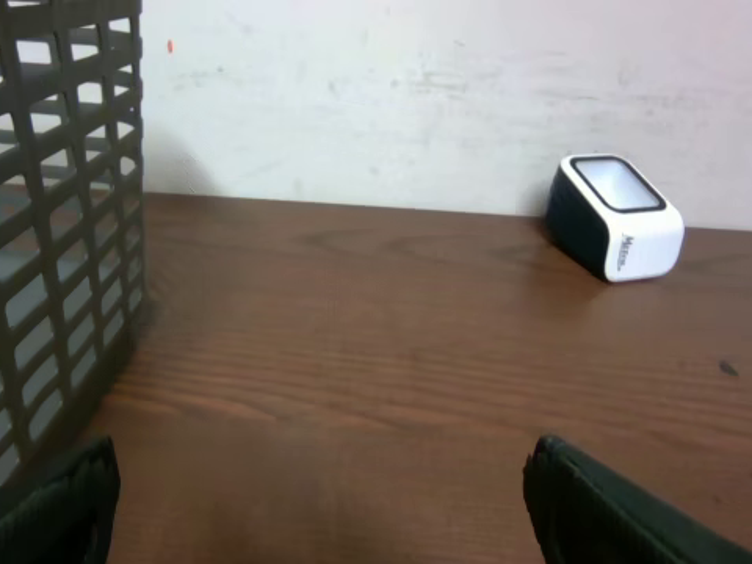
So how far away from us is the scanner at pixel column 616, row 218 in this picture?
0.459 m
width of the scanner at pixel column 616, row 218?
0.144 m
